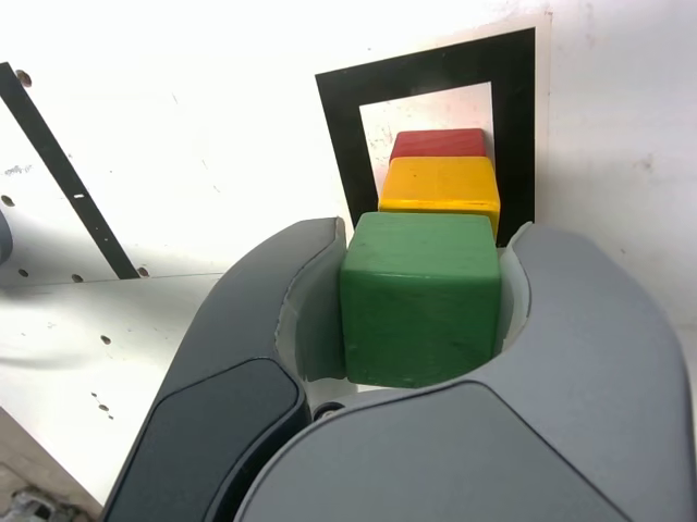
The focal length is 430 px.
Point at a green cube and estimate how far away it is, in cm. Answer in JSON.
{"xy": [437, 334], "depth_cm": 10.6}
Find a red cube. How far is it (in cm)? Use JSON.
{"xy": [451, 141], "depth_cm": 19.3}
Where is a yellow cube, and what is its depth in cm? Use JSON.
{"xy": [459, 185], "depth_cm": 14.7}
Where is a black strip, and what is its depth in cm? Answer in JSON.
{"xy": [107, 247], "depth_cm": 30.0}
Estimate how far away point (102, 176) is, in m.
0.265
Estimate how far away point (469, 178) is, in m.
0.150
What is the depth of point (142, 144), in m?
0.245
